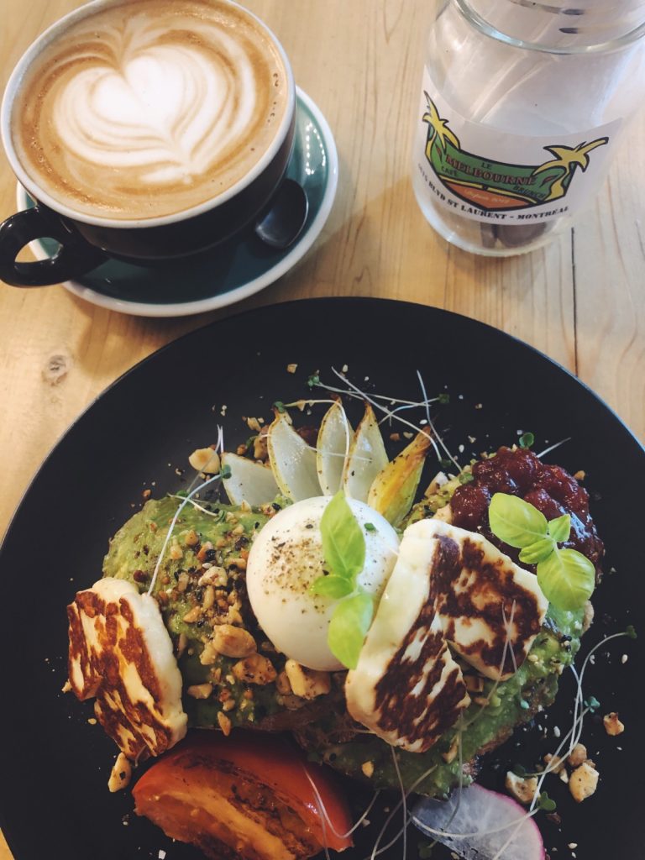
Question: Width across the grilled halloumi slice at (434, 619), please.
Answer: Around 2.2 inches.

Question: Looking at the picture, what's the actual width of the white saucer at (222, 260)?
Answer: Around 4.9 inches.

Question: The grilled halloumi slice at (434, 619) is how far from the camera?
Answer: Around 16.6 inches.

